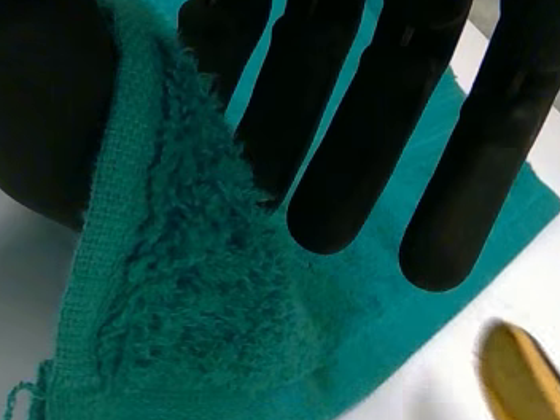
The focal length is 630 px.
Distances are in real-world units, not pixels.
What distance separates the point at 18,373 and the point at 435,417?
140 millimetres

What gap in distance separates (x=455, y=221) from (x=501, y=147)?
0.055 ft

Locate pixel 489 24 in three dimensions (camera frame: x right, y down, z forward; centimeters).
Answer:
(19.4, -17.2, 61.3)

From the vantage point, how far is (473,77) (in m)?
0.502

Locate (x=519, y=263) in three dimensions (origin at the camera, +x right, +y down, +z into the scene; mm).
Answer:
(123, 28, 329)

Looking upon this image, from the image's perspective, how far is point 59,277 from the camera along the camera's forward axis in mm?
159

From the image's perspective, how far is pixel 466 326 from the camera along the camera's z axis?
25.9 cm

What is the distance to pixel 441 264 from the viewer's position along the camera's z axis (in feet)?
0.419

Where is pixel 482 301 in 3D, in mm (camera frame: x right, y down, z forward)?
(90, 41, 280)

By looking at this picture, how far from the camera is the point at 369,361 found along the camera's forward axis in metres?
0.205

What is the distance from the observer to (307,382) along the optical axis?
6.99 inches

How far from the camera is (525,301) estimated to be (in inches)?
12.07

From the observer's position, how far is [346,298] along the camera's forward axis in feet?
0.700

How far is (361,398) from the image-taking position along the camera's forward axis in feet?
0.636
